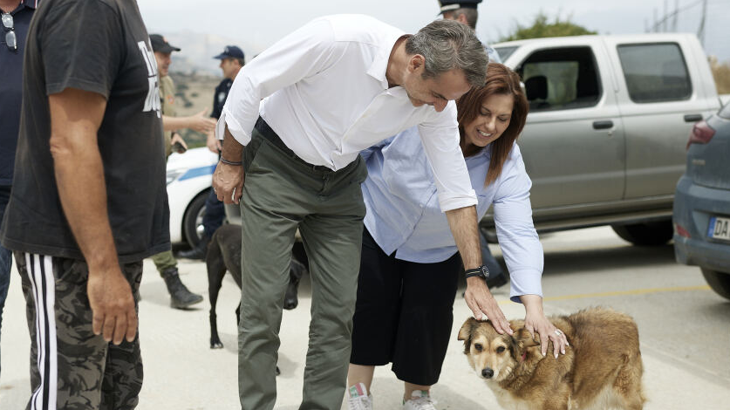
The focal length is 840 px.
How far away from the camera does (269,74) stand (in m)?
2.98

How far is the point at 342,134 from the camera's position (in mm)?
3146

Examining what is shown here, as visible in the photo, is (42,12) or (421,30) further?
(421,30)

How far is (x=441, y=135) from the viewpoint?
3.23m

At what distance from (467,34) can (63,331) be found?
1586 mm

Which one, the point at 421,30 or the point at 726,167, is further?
the point at 726,167

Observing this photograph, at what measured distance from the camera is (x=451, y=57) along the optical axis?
9.13ft

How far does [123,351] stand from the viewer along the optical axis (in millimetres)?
2477

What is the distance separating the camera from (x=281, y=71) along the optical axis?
117 inches

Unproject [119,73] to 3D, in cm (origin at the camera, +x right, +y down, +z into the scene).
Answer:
(-62, -33, 213)

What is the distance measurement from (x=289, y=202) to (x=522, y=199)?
0.98 meters

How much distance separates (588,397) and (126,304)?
1994 millimetres

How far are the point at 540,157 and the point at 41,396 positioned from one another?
543cm

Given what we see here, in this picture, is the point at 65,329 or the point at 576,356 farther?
the point at 576,356

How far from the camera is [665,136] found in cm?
741

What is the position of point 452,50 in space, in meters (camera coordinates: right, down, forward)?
(0.29, -0.52, 2.79)

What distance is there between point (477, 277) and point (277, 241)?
0.79 metres

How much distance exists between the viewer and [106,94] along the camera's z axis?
203 cm

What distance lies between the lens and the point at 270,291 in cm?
319

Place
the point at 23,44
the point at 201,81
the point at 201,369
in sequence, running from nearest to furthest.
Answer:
the point at 23,44 < the point at 201,369 < the point at 201,81

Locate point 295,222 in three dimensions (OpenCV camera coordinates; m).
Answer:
(-0.27, 0.07, 3.27)

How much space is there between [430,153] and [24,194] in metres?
1.60

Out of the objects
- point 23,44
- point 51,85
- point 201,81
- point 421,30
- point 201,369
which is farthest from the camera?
point 201,81
